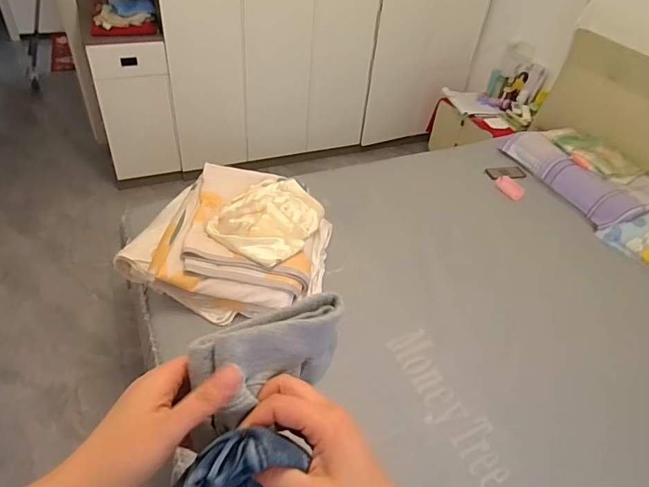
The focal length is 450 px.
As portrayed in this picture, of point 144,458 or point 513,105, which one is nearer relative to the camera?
point 144,458

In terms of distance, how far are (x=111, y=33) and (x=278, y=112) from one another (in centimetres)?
86.3

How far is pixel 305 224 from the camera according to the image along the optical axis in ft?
4.261

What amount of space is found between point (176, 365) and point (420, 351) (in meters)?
0.887

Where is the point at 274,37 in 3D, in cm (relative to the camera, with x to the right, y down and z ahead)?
(-24.5, -100.7, 216.4)

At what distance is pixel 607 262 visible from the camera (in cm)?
147.3

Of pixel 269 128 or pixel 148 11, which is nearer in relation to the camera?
pixel 148 11

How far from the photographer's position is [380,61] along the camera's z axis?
2.739 metres

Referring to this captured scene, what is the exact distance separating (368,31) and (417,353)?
1.811m

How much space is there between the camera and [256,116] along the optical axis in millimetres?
2362

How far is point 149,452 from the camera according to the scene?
11.74 inches

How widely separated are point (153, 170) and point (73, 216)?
437mm

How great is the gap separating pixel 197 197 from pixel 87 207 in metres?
1.216

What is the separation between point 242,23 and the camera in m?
2.048

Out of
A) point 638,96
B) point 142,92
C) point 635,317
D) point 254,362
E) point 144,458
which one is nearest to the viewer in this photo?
point 144,458

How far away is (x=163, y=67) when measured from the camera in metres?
2.031

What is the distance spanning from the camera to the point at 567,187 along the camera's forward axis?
1716 millimetres

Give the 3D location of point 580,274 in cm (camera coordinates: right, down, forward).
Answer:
(80.0, 9.6, 143.2)

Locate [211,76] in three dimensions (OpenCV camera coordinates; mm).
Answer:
(-546, -807, 2139)

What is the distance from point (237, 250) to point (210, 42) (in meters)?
1.319

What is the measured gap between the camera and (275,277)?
1.159 metres

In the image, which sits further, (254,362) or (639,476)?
(639,476)

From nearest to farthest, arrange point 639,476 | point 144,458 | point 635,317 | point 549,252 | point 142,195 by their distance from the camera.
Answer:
point 144,458, point 639,476, point 635,317, point 549,252, point 142,195
